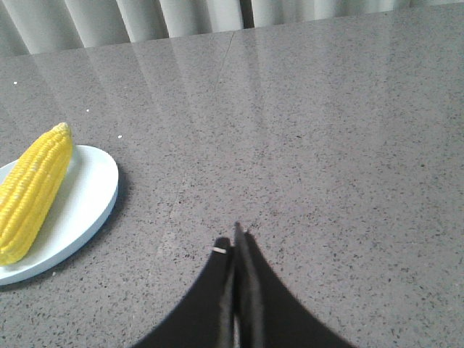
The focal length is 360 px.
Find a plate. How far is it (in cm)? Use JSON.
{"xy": [83, 204], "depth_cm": 37.1}
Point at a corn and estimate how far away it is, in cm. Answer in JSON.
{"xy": [30, 188], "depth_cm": 34.3}
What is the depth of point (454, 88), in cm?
42.2
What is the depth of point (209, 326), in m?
0.067
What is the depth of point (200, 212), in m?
0.339
